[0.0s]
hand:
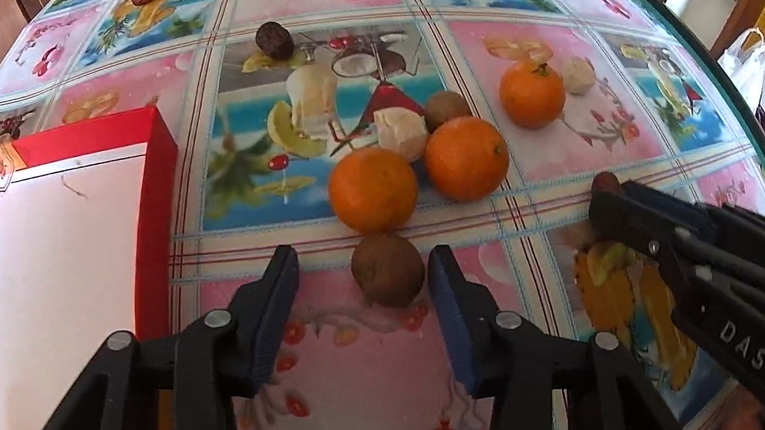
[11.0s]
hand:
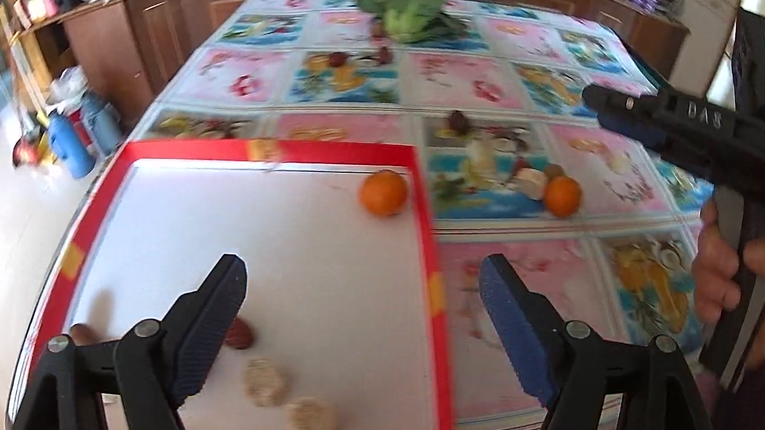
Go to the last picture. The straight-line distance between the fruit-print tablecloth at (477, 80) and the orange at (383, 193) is 245 millimeters.
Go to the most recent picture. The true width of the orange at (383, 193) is 37 millimeters.
